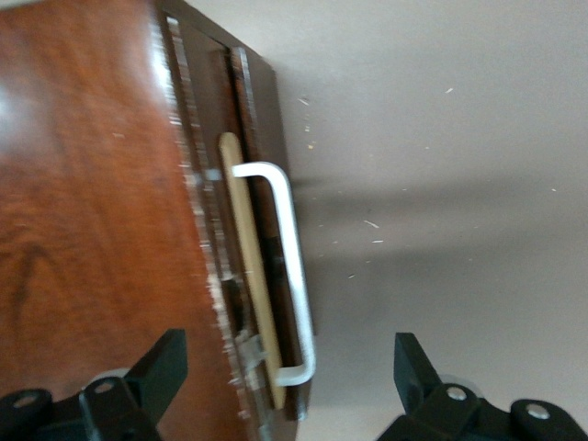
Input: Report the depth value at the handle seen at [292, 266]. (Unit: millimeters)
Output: The camera is 226 millimeters from the handle seen at [292, 266].
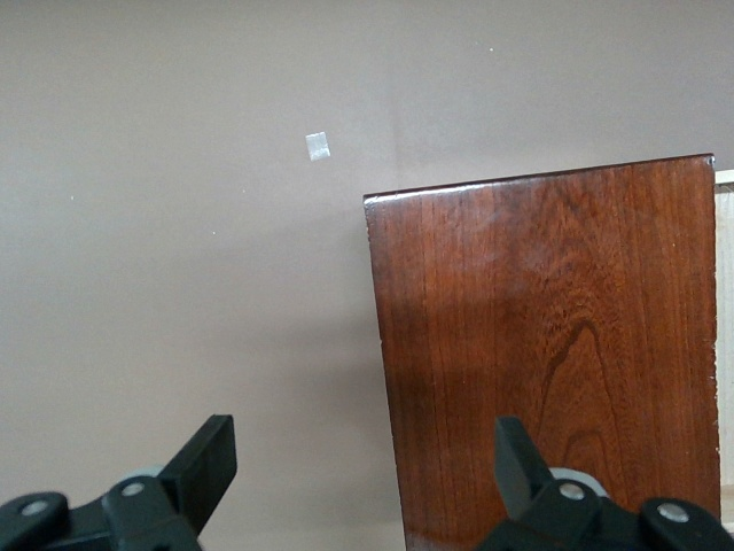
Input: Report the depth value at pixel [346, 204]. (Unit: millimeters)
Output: The camera is 538 millimeters from pixel [346, 204].
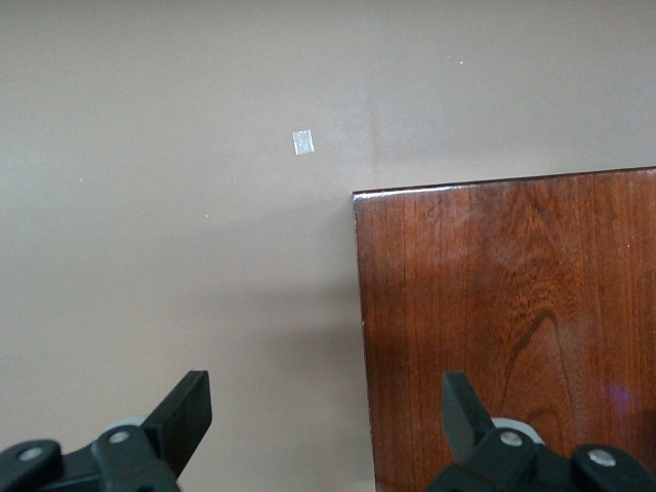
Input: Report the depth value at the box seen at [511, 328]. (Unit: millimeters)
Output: The camera is 337 millimeters from the box seen at [511, 328].
